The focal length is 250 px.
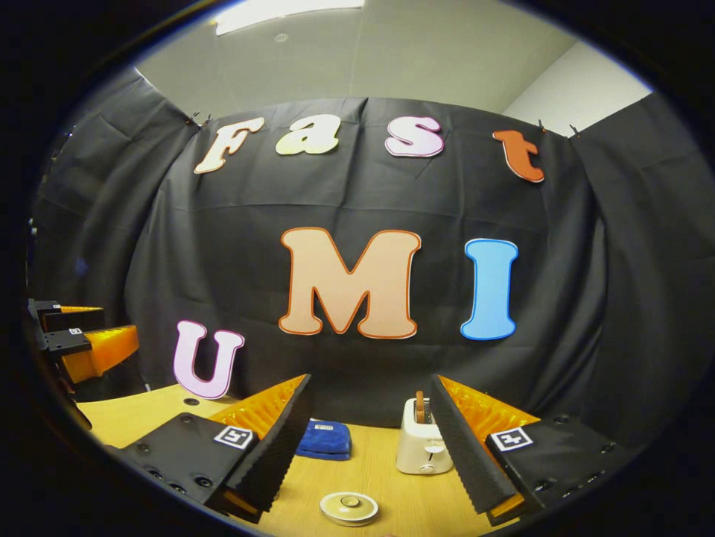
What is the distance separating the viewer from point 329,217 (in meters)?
0.690

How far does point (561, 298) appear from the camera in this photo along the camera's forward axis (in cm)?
51.7

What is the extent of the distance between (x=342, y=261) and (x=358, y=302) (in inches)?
5.29

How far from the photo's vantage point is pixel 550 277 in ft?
1.793

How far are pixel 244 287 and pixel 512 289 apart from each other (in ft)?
2.563

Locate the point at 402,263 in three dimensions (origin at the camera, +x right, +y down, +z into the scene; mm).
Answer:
(121, -15, 635)

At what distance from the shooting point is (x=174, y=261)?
614 millimetres

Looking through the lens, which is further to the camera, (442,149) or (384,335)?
(442,149)

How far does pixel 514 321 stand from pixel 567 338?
8.50 inches

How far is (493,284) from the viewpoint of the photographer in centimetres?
58.0

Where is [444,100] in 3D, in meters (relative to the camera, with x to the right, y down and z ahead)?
(0.624, -1.497, 1.328)

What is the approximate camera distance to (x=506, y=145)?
2.309ft

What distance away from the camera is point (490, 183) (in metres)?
0.663

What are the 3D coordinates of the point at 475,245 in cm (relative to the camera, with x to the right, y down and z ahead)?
(33.1, -7.5, 61.4)

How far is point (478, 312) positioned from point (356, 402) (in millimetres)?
457

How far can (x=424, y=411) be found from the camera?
0.404m

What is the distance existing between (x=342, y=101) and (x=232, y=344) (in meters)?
1.139

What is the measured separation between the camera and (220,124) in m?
0.752

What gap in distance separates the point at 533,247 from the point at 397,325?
0.497 metres

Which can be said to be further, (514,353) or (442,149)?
(442,149)
